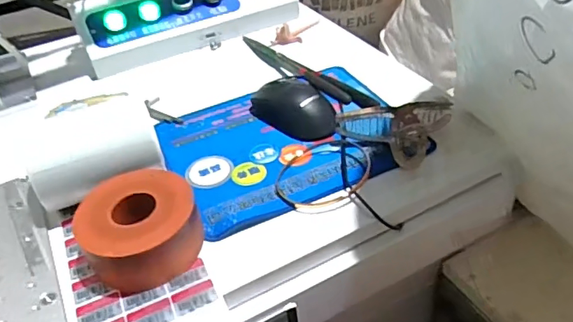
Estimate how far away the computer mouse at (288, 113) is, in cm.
57.3
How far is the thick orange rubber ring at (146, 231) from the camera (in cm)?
43.3
